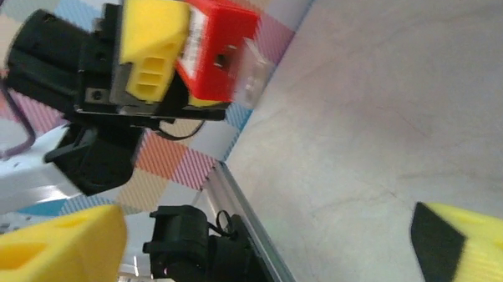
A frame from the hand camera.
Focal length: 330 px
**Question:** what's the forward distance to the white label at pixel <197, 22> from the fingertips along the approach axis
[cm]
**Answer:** 6.5

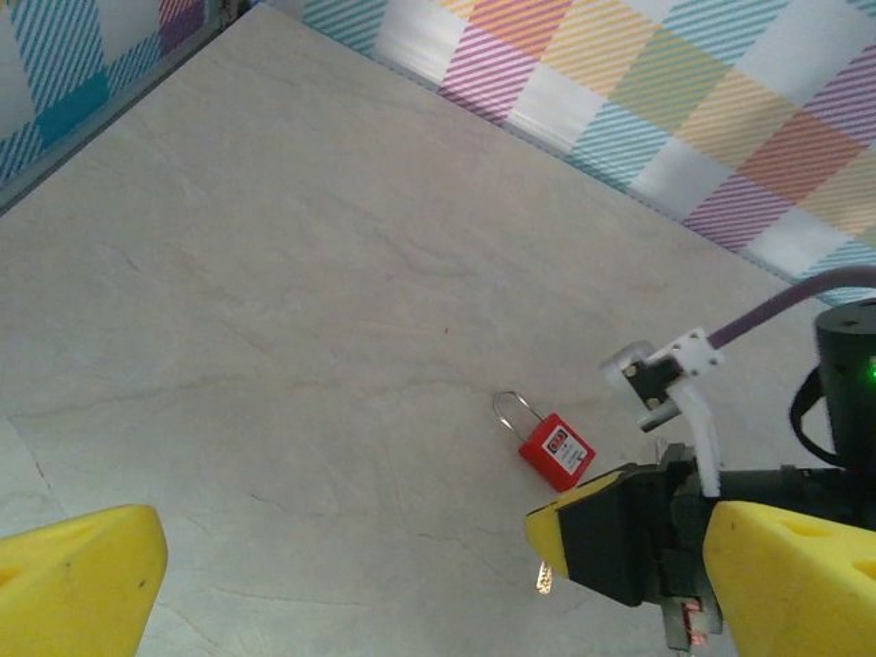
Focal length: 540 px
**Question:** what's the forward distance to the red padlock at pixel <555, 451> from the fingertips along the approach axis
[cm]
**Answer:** 24.9

